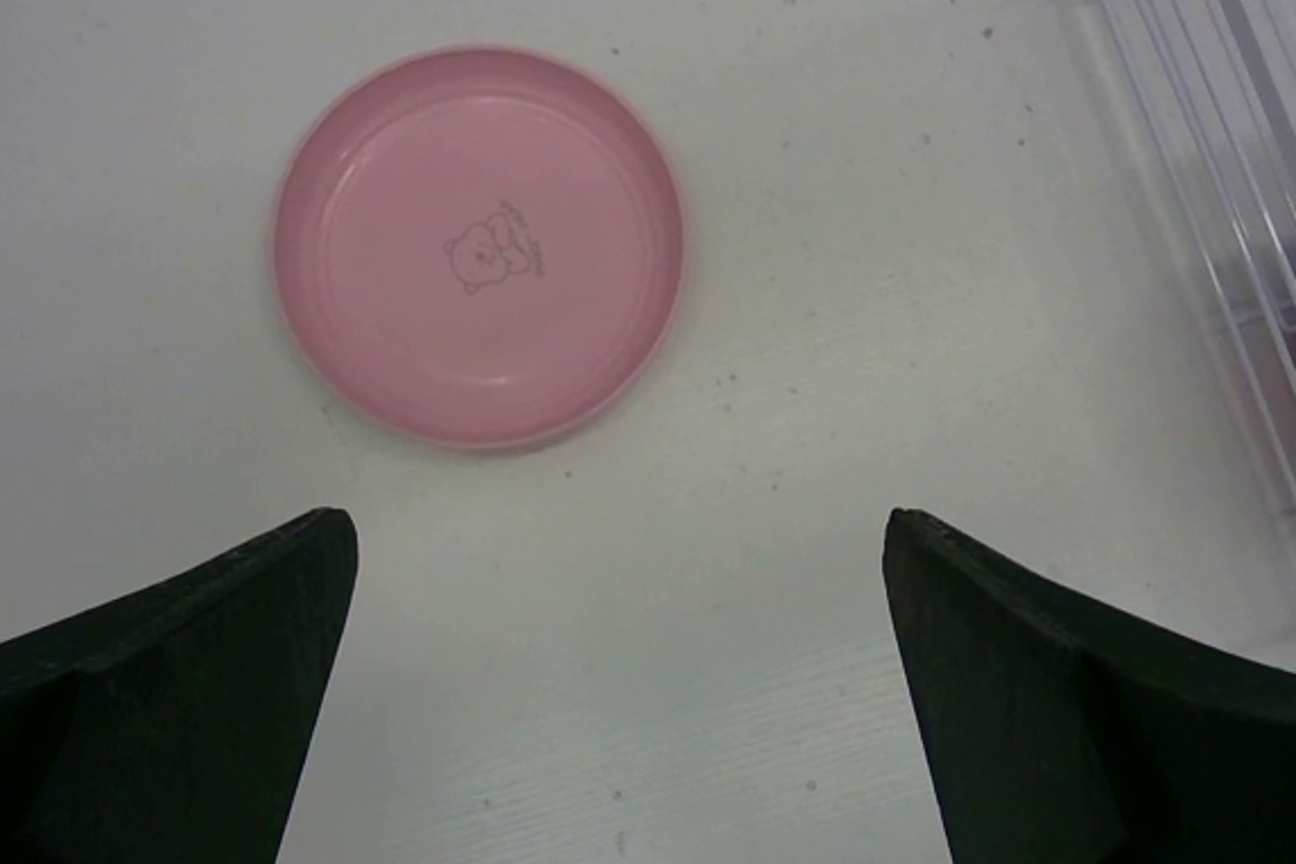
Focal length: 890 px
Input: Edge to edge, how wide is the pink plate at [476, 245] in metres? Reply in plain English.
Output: The estimated width of the pink plate at [476, 245] is 0.196 meters.
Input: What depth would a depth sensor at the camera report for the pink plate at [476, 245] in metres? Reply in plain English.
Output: The photo places the pink plate at [476, 245] at a depth of 0.434 meters.
